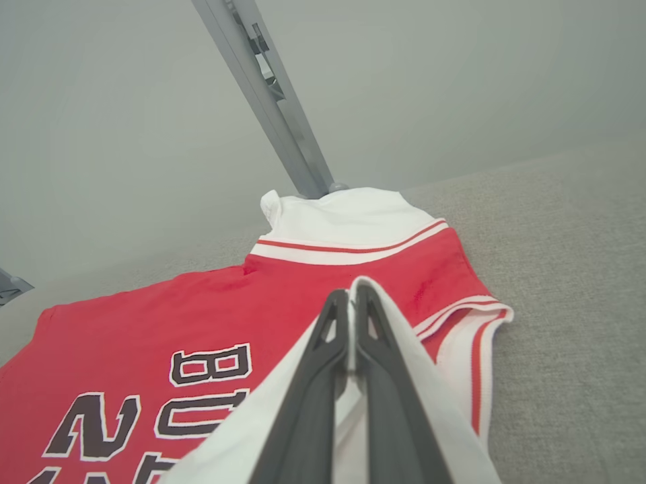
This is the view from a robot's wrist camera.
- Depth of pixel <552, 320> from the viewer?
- Depth: 15.8cm.
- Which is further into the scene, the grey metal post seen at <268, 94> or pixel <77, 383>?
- The grey metal post seen at <268, 94> lies farther out.
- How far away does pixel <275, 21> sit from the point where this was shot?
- About 46.1cm from the camera.
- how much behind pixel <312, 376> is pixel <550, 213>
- That's about 14.6cm.
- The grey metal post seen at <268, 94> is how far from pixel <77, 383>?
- Straight line: 44.8cm.
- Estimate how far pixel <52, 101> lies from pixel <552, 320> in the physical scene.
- About 79.6cm apart.
